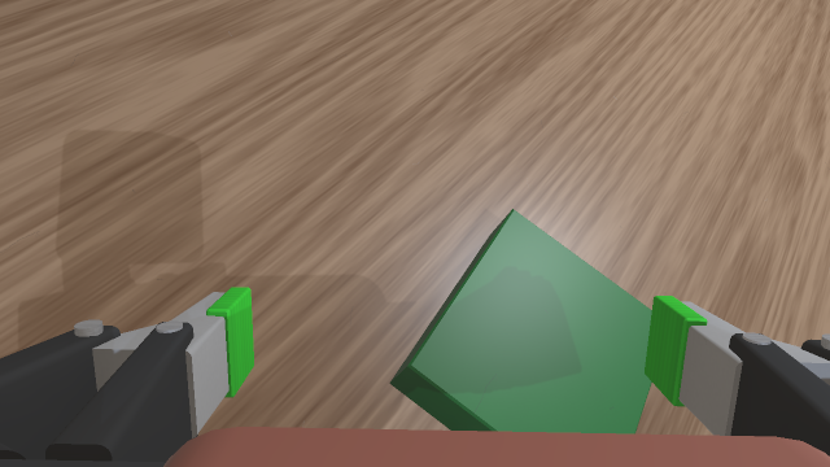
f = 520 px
Is the box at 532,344 beyond where the jaws end up after a 2.4 centimeters advance along their pointing direction?
Yes
Is the spot at 33,183 beyond where the jaws end up after a 10 centimeters advance along their pointing direction?
No
Is the spot at 73,26 beyond where the jaws end up after a 20 centimeters advance along their pointing direction?
No
Is the spot at 629,170 beyond where the jaws end up after a 20 centimeters advance along their pointing direction?
No
